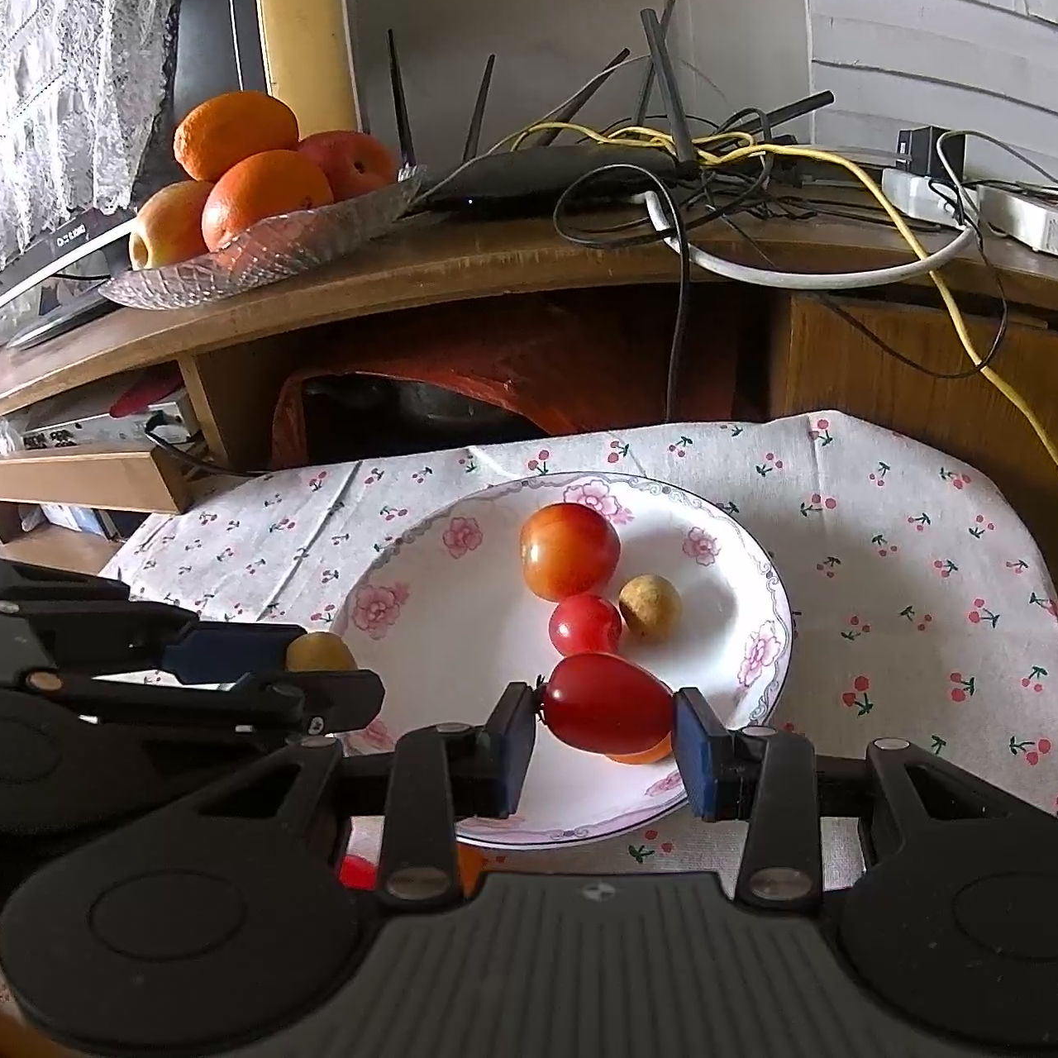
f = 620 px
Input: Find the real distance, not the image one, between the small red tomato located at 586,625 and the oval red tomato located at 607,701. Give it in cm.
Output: 9.7 centimeters
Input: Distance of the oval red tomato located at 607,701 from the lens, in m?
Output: 0.139 meters
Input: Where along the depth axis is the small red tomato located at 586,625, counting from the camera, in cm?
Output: 23.5 centimeters
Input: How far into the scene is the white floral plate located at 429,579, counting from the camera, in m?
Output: 0.278 meters
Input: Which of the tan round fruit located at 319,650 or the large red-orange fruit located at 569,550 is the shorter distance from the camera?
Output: the tan round fruit
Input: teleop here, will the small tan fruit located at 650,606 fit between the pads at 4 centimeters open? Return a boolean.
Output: true
